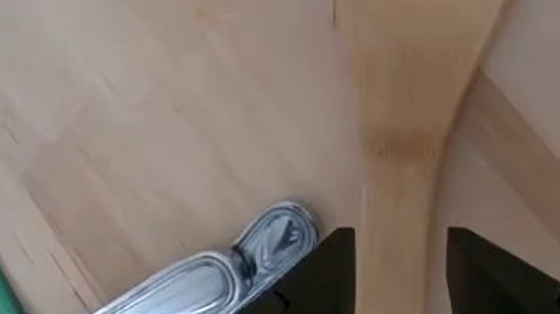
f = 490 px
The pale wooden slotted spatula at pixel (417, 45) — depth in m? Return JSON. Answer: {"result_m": 0.122}
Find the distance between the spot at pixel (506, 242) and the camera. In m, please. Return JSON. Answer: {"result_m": 0.121}
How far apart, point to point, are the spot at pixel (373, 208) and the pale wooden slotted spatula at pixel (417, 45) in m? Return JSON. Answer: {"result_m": 0.045}
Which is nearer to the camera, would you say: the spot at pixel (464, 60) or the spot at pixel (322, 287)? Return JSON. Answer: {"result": "spot at pixel (322, 287)"}
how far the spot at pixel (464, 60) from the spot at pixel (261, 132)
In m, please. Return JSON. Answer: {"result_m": 0.062}
